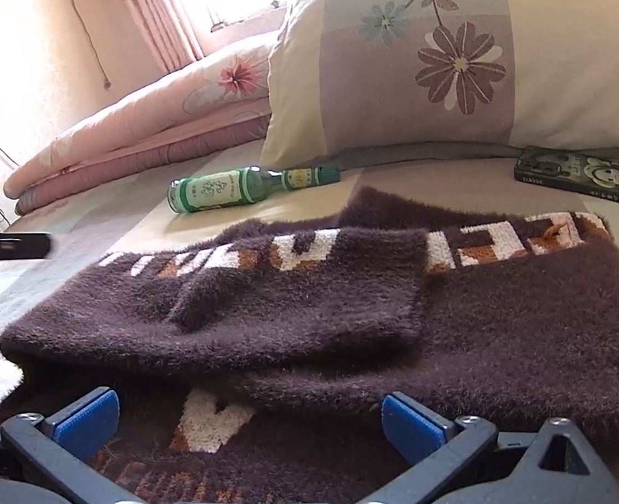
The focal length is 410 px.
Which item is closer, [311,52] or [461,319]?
[461,319]

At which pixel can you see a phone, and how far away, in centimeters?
(586, 179), 33.7 centimeters

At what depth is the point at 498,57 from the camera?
1.247 ft

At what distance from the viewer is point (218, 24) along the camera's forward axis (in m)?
2.313

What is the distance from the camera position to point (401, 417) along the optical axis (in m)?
0.113

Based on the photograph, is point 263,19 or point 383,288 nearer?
point 383,288

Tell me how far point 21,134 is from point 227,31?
1.363 meters

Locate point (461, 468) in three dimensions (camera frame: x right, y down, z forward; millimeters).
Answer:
(30, 39, 66)

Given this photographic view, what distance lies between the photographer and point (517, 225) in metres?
0.260

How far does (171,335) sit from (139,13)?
2.689 m

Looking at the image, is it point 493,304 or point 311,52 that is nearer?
point 493,304

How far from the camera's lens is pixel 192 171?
2.524 ft

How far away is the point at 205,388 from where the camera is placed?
0.746 ft

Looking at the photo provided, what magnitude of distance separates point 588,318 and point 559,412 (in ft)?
0.199

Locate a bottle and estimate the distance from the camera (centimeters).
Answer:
(245, 187), 51.6 centimeters

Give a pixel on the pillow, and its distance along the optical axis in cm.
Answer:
(487, 57), 38.5 cm

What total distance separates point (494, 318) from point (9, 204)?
2.099 meters

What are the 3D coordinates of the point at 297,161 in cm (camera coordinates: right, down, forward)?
(-1.4, -11.9, 53.6)

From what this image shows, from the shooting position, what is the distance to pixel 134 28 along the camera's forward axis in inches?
89.21

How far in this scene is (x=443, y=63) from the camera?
0.409 m
